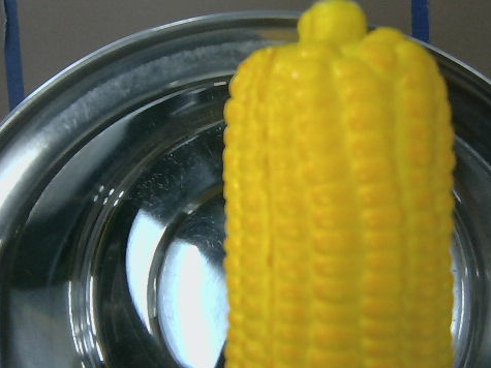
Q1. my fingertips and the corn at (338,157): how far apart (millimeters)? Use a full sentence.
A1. From the end effector fingertips to the corn at (338,157) it is 83 mm.

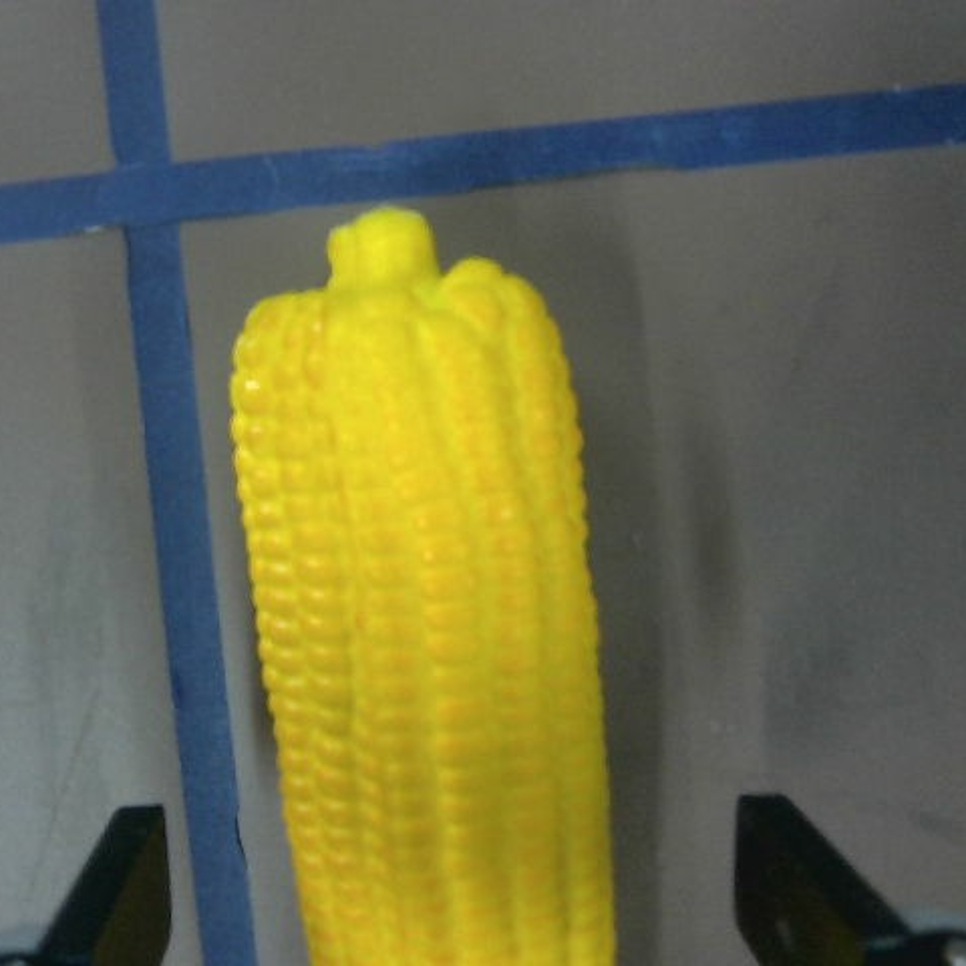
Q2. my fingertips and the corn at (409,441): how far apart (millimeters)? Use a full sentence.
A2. From the end effector fingertips to the corn at (409,441) it is 76 mm.

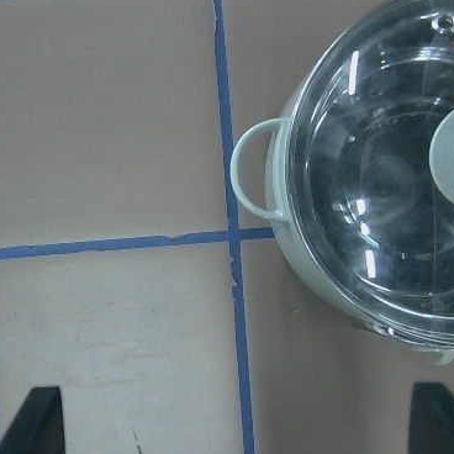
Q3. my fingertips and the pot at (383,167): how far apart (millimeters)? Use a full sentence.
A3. From the end effector fingertips to the pot at (383,167) it is 364 mm.

